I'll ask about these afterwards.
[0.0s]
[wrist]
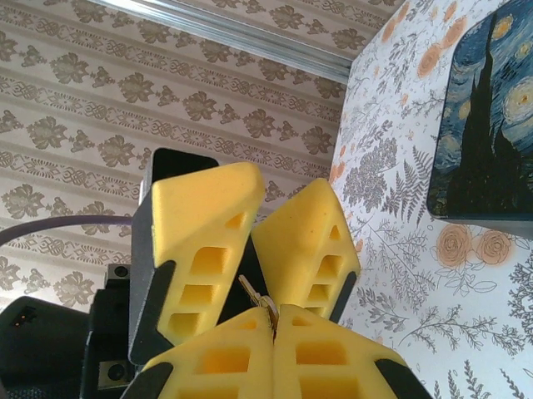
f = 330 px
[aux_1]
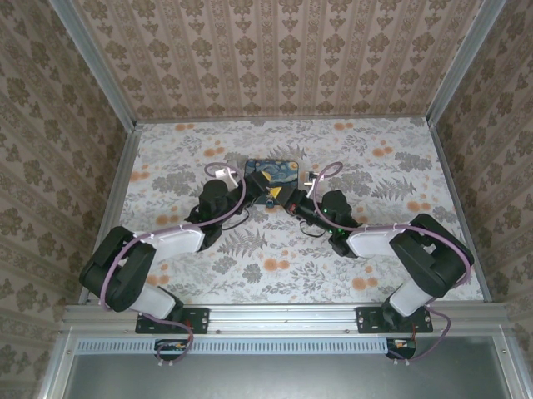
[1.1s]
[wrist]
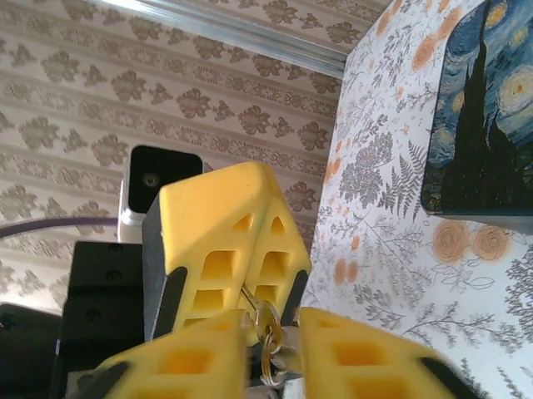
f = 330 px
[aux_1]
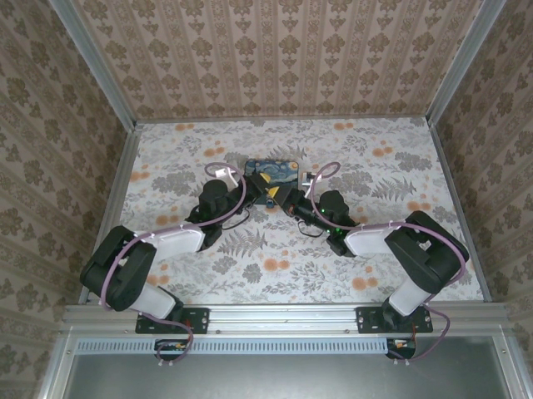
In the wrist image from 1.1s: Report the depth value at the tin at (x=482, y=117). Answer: 6.7 inches.
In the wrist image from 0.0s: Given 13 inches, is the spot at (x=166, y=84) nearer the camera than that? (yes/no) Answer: No.
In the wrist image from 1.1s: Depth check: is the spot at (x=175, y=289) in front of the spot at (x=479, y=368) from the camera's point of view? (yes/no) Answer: Yes.
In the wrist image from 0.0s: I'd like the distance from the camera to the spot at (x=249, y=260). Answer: 6.2 inches.
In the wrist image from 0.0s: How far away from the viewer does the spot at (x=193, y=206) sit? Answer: 3.8 inches.
